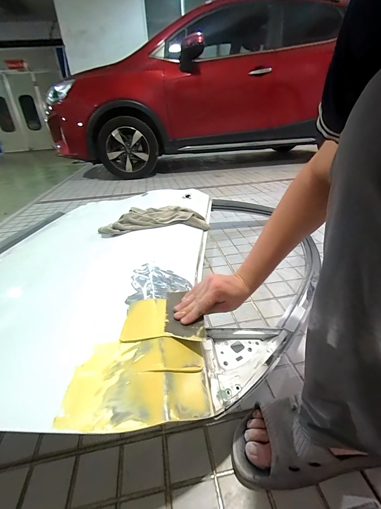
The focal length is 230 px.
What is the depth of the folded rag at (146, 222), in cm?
79.3
